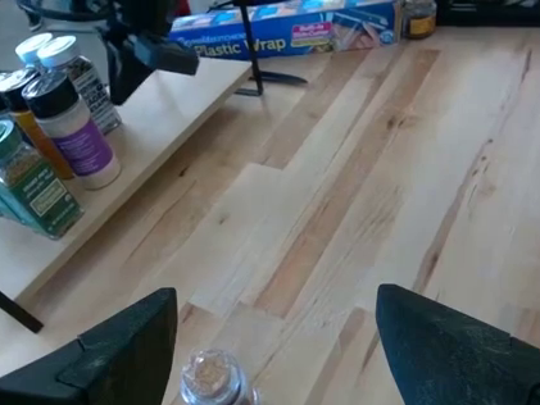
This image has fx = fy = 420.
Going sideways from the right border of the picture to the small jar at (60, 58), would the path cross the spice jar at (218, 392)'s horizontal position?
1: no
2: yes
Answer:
2
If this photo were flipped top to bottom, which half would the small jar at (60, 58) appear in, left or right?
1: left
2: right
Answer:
1
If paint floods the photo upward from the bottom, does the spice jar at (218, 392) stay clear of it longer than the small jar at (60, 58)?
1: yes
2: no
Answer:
2
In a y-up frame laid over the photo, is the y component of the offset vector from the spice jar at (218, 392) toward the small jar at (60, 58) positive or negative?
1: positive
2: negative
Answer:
1
